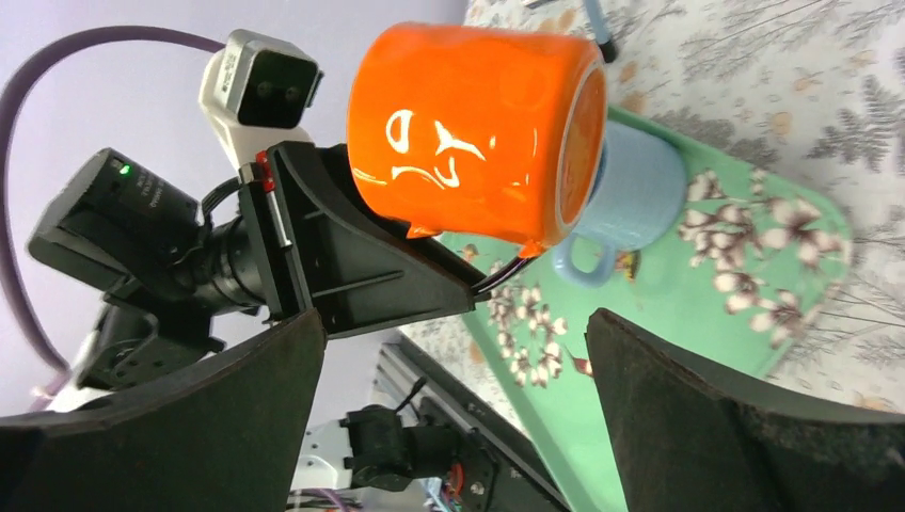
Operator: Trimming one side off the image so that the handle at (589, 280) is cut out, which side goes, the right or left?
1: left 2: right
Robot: 2: right
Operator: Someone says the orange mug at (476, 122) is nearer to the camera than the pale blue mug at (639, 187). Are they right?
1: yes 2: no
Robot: 1: yes
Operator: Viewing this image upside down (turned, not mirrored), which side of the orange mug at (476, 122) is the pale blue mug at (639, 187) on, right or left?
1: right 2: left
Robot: 2: left
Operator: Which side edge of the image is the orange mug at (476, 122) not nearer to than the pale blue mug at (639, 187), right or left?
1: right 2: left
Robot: 1: right
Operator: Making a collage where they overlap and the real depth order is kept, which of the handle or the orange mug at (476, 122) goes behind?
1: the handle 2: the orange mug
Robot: 1: the handle
